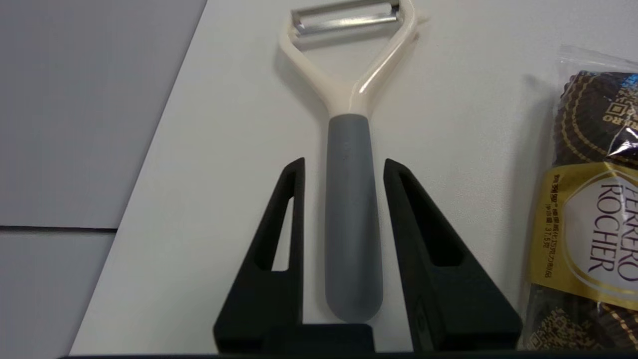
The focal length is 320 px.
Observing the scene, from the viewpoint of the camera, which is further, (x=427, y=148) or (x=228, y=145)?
(x=228, y=145)

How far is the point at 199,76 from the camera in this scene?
0.188 meters

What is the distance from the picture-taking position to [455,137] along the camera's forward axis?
0.144 m

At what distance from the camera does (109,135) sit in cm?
16.6

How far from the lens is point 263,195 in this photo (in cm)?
16.4

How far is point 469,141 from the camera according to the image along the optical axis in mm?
143

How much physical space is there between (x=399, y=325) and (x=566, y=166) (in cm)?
8.8

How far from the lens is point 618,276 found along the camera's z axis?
9.2 cm

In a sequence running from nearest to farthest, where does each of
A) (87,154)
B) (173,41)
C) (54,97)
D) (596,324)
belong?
(596,324)
(54,97)
(87,154)
(173,41)

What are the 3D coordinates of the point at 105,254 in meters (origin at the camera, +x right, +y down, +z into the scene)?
(-0.126, 0.041, 0.184)

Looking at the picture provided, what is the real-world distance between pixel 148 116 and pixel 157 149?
0.020 m

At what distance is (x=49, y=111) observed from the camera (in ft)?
0.453

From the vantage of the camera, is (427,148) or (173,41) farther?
(173,41)

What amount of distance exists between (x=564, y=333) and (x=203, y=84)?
7.88 inches

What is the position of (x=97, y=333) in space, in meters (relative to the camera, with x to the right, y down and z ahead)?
(-0.125, 0.083, 0.176)

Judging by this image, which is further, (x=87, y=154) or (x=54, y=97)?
(x=87, y=154)

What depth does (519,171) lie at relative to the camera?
13.6 centimetres

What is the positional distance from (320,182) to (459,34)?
0.317ft

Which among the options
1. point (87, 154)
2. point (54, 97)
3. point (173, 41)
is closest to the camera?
point (54, 97)

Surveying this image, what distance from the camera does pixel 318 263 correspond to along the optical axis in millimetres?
151

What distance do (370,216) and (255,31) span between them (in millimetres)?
129

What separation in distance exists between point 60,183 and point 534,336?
209 mm

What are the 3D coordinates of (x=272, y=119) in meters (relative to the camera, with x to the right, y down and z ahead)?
(-0.027, -0.034, 0.171)
